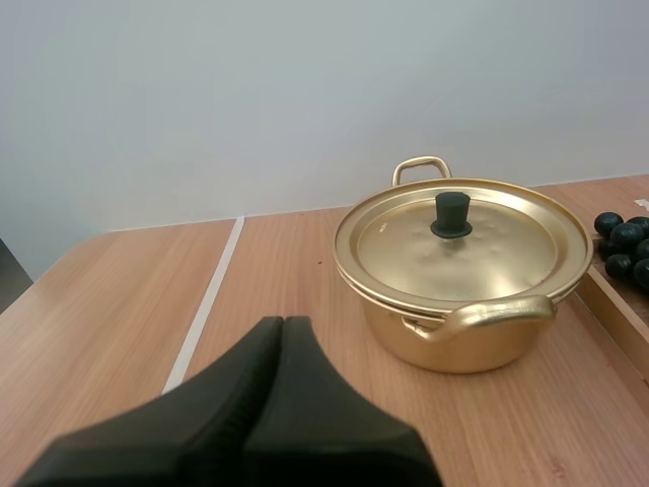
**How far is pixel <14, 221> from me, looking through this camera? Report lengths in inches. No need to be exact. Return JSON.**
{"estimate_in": 20}

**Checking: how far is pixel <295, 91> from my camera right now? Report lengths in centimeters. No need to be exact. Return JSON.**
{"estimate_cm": 42}

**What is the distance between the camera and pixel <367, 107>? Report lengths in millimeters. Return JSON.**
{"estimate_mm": 432}

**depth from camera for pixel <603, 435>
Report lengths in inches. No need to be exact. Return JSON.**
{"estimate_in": 9}

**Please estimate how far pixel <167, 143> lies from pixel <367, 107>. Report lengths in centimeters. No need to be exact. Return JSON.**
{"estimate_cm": 23}

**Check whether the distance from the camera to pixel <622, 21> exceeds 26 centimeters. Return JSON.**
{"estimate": true}

